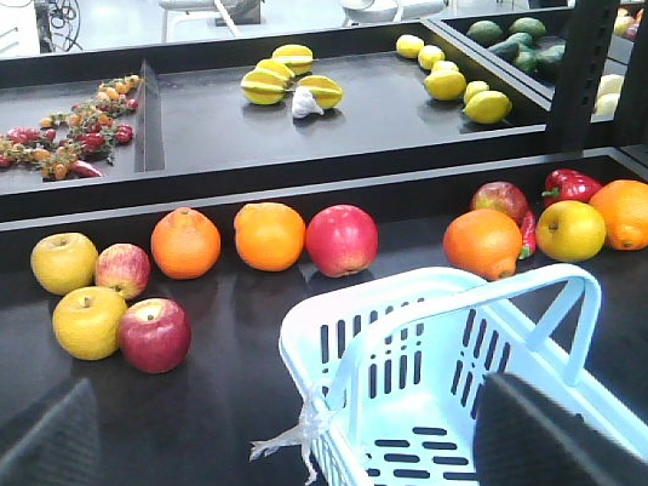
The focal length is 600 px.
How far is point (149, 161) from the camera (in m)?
1.033
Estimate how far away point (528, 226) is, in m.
0.825
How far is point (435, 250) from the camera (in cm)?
84.0
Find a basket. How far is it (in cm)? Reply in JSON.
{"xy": [397, 350], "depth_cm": 57.9}
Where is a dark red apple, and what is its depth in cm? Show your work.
Position in the image: (503, 196)
Edge pixels: (476, 191), (528, 207)
Apparent span = √((528 - 476)² + (207 - 191)²) = 54 px
Real span ≈ 7.3 cm
Depth = focal length × real span / apparent span = 600 × 7.3 / 54 = 81.1 cm
